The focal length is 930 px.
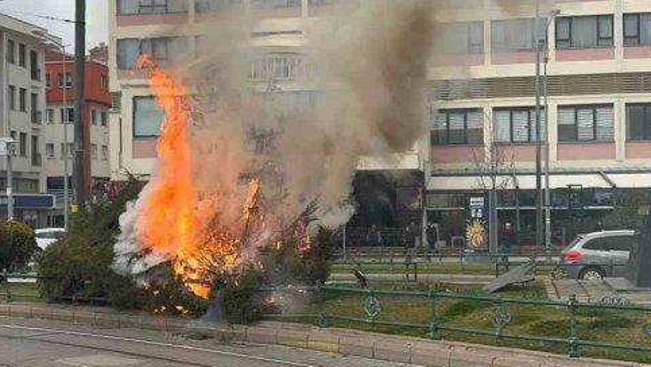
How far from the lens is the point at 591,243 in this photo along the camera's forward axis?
23.6 m

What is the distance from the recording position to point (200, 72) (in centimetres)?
1656

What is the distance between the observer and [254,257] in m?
15.8

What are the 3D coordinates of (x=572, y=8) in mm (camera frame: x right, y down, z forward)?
(11118, -7906, 43155)

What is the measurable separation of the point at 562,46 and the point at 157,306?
33.0 m

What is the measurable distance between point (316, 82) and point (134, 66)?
4.49 meters

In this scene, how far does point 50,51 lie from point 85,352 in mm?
64126

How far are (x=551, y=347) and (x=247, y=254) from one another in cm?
573

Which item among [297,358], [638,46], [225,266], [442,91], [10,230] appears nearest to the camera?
[297,358]

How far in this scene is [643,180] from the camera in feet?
145

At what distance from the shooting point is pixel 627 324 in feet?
41.2

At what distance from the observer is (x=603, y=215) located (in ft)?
144

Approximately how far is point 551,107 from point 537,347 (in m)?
34.8

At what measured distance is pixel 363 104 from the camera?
625 inches

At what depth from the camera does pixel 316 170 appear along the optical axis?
16428 millimetres

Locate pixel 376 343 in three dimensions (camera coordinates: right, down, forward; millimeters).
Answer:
(705, 2222, 13022)

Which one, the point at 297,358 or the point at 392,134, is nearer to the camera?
the point at 297,358

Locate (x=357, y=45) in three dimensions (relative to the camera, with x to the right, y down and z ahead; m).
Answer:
(0.52, -2.28, 15.45)

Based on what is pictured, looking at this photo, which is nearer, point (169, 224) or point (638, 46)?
point (169, 224)

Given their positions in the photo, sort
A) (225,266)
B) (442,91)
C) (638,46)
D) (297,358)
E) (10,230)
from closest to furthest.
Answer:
(297,358) → (225,266) → (442,91) → (10,230) → (638,46)

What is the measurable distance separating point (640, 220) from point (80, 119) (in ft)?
41.9

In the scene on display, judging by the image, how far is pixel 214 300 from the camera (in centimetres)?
1543
